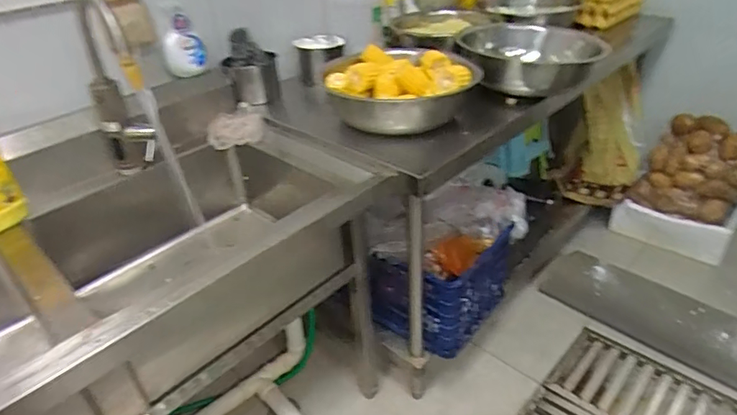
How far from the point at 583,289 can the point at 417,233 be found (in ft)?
2.759

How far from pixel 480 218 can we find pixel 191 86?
0.819 m

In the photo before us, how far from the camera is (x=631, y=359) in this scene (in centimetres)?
147.8

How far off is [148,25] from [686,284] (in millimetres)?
1872

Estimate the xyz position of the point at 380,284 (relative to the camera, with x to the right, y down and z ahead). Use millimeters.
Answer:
(34, 216, 1361)

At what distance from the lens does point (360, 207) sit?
0.921 m

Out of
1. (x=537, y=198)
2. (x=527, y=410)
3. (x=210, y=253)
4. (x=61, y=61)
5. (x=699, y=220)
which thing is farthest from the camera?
(x=699, y=220)

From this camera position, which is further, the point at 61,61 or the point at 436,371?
the point at 436,371

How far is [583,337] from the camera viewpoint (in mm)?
1554

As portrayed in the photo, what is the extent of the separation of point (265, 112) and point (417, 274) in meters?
0.583

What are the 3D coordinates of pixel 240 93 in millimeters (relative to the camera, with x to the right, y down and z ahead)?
(-338, -300, 1283)

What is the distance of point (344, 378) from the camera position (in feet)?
4.834

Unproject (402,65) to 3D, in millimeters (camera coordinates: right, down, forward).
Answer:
(84, -345, 1184)

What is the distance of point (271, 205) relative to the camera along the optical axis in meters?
1.322

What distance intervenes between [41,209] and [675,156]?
191.9 centimetres

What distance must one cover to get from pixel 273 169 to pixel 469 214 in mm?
527

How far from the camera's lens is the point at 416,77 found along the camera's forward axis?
1.180m

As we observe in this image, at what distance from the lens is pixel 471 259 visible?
1381 millimetres

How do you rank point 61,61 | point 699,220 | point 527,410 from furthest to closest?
1. point 699,220
2. point 527,410
3. point 61,61

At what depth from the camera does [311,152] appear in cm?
113.0

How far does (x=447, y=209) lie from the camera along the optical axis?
1.325 m

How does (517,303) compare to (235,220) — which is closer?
(235,220)
